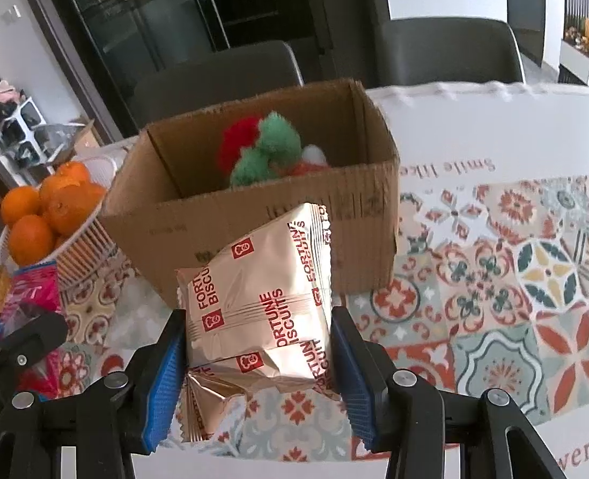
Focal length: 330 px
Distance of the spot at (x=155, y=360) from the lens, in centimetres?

8.4cm

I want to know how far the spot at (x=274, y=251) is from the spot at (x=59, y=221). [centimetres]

37.6cm

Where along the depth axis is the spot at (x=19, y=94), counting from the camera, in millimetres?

1215mm

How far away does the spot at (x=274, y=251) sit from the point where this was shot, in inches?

4.1in

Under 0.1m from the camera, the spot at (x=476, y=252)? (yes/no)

no

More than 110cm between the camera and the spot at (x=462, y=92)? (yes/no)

no

